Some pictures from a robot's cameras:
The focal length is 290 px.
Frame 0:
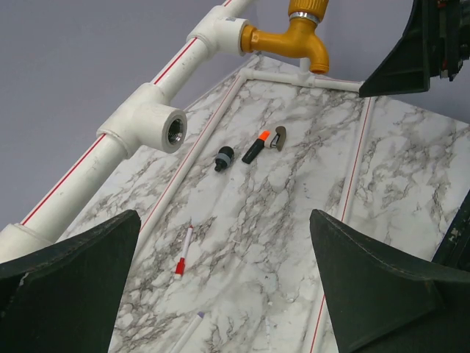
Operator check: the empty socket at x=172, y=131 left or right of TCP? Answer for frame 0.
left
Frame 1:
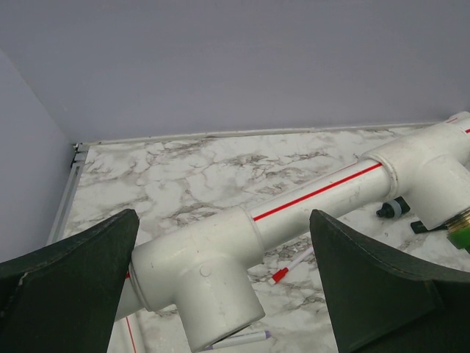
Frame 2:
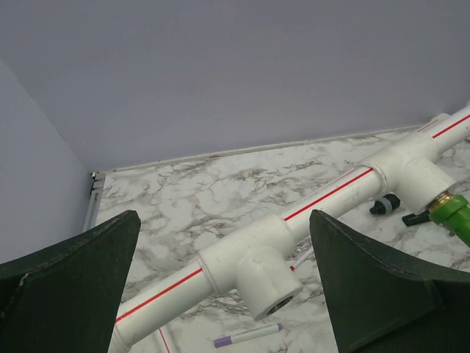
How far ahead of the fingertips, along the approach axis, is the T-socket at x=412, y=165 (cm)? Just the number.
7
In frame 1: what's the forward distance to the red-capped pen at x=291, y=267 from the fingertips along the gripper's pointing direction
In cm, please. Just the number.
13
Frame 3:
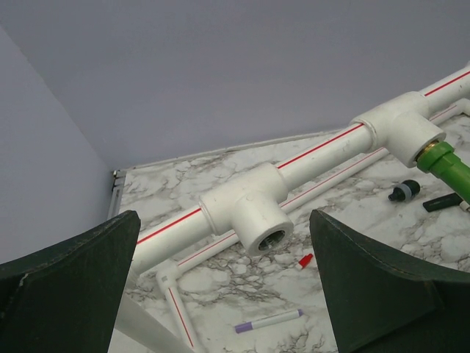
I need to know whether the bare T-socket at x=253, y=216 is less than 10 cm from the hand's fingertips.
yes
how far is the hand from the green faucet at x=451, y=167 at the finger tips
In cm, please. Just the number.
18
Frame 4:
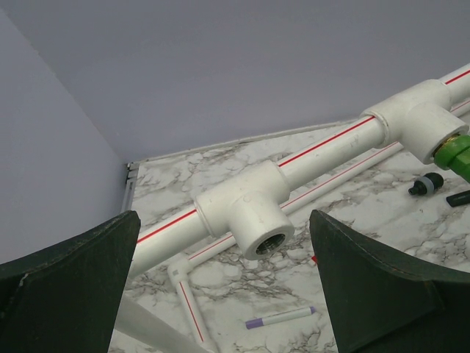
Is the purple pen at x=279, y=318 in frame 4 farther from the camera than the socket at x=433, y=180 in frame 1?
yes
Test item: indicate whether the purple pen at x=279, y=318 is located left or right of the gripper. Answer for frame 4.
right
